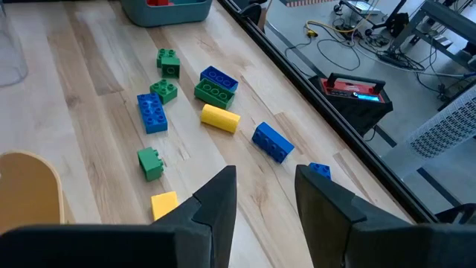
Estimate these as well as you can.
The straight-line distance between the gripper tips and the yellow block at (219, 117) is 283 millimeters.
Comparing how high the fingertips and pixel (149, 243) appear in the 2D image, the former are higher.
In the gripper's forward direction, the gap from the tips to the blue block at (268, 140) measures 253 millimeters.
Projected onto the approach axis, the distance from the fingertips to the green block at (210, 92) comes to 326 millimeters.
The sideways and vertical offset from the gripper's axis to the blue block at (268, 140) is 32 millimeters right and 84 millimeters down.
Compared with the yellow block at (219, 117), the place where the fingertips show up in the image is lower.
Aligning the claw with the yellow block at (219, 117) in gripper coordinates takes 46 millimeters left and 54 millimeters down.
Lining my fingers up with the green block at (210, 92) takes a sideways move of 64 millimeters left.
